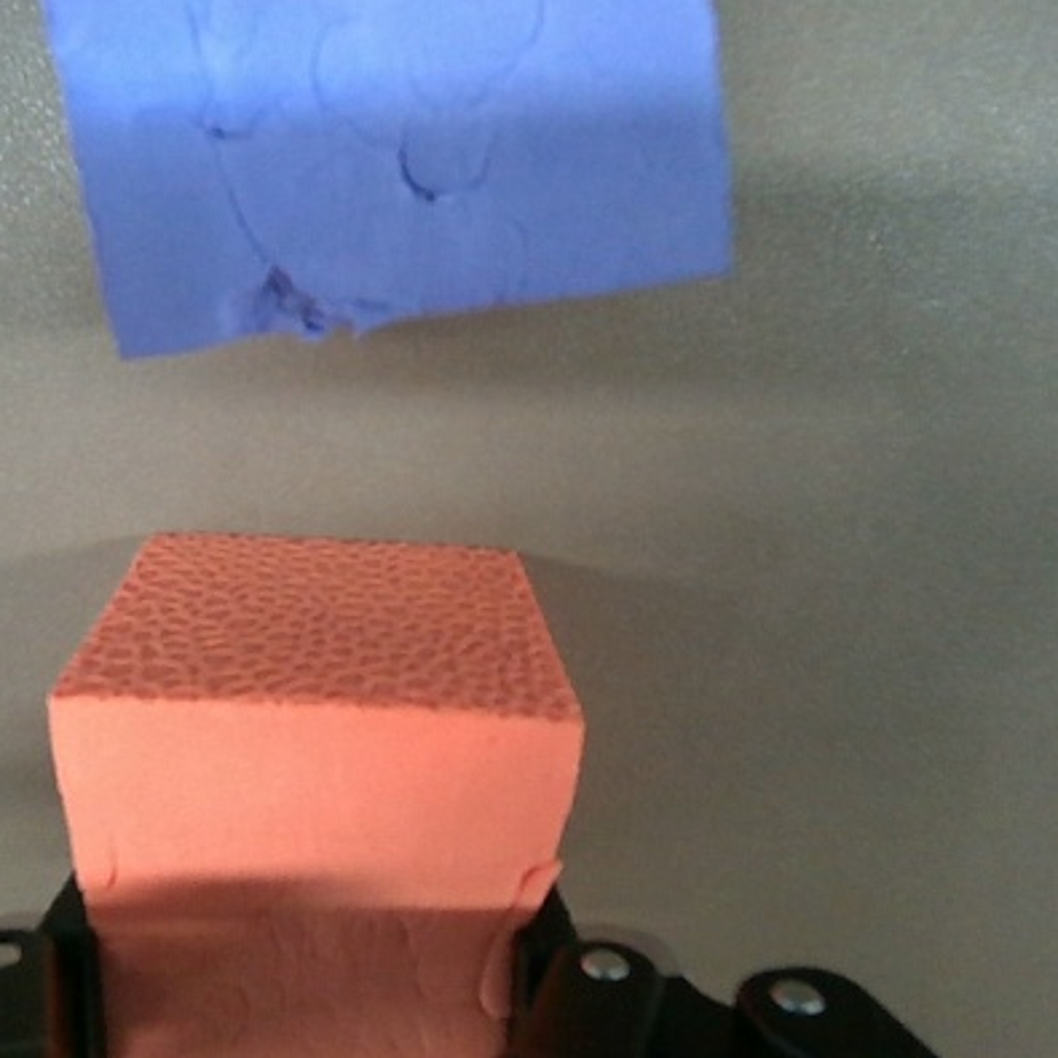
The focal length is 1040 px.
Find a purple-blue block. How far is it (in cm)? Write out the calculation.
Location: (373, 89)
Edge pixels: (69, 109), (716, 61)
Size in the image = √((716 − 69)² + (109 − 61)²) = 649 px
Real size ≈ 6.0 cm
Distance = focal length × real size ÷ size in the image = 1040 × 6.0 ÷ 649 = 9.6 cm
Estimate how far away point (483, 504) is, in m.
0.168
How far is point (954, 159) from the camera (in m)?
0.154
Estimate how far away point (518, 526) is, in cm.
16.9
